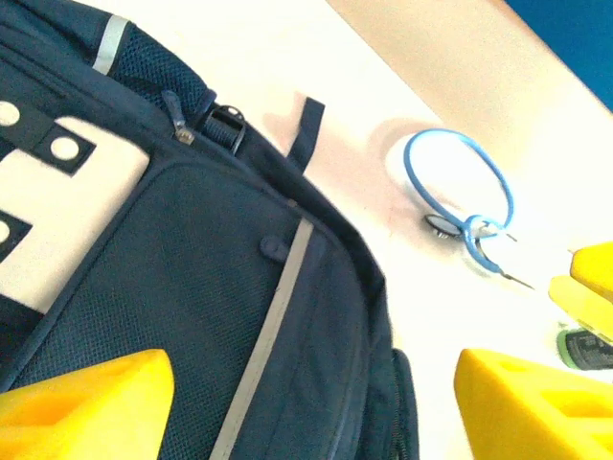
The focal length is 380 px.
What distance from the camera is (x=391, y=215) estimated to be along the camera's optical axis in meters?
0.415

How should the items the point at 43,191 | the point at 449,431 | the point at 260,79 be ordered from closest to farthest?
the point at 43,191 → the point at 449,431 → the point at 260,79

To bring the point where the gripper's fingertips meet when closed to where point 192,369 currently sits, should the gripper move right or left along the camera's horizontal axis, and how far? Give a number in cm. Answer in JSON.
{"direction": "left", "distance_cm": 6.5}

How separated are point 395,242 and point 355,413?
0.211 meters

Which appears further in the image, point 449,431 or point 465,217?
point 465,217

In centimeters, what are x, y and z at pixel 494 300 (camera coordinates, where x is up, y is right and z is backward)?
(-8.3, 21.4, -42.7)

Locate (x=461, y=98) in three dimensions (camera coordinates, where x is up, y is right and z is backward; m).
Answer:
(0.198, 0.236, -0.573)

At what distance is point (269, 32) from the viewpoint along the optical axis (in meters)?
0.461

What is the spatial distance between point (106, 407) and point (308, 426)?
16.8 cm

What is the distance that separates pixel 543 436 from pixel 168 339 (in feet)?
0.609

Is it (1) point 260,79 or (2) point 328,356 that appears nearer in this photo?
(2) point 328,356

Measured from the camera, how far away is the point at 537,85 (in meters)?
0.503

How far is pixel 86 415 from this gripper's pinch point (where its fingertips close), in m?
0.050

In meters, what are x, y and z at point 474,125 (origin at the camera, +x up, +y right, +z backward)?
(0.160, 0.260, -0.582)

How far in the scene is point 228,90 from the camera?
0.393m

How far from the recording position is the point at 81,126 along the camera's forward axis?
0.784 feet

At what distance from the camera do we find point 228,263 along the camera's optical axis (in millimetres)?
237

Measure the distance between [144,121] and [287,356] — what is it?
18.8 cm

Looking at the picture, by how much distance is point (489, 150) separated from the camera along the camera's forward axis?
589mm

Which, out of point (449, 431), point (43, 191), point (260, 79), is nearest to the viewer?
point (43, 191)

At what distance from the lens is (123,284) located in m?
0.210

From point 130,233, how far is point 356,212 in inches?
9.21

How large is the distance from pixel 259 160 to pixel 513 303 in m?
0.343

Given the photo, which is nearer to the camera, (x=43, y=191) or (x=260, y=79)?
(x=43, y=191)

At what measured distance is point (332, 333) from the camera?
0.774 feet

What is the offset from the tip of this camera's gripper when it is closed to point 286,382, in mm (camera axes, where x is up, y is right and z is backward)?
(-54, -13, -123)

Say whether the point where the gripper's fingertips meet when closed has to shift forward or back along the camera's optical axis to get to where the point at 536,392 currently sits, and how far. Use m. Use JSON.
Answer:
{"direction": "back", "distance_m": 0.025}
